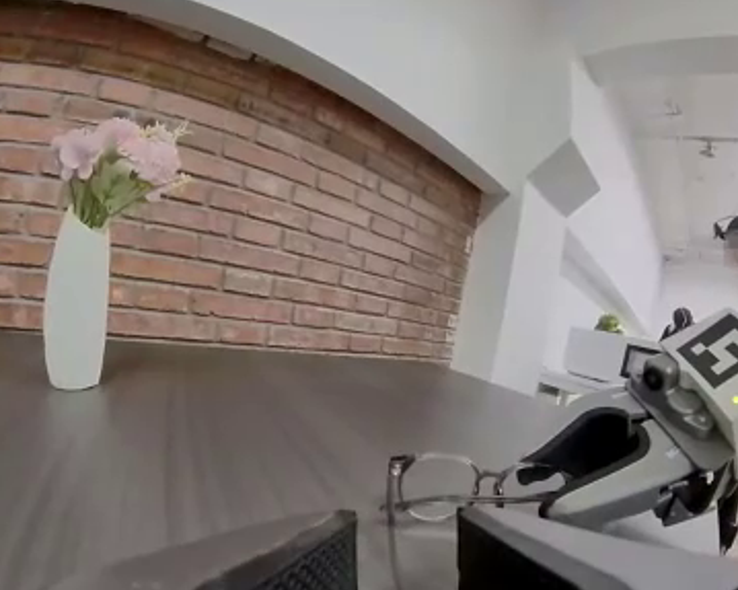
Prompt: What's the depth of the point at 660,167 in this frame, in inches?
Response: I'd say 99.3 in.

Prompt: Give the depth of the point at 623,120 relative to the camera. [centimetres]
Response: Its depth is about 214.8 cm.

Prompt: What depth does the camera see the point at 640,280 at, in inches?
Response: Its depth is about 106.5 in.

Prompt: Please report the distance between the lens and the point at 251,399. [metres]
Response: About 0.379 m.

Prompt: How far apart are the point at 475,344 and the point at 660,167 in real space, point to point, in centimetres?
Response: Straight line: 351.6 cm.

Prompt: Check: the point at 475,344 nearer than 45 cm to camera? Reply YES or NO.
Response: NO

